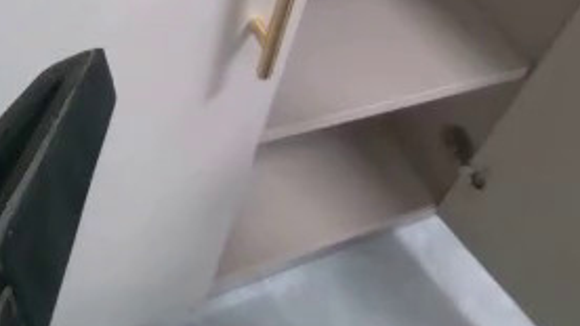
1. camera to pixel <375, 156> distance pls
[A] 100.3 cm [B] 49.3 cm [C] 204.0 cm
[A]
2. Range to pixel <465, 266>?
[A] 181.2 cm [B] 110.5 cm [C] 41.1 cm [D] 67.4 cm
[B]
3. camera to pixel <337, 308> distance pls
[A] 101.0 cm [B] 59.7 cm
[A]
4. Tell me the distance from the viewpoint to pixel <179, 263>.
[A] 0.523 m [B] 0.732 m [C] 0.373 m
[B]
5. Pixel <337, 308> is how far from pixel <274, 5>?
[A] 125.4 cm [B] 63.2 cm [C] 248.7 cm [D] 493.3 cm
[B]
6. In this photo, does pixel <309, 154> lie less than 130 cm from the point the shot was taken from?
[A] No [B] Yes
[B]
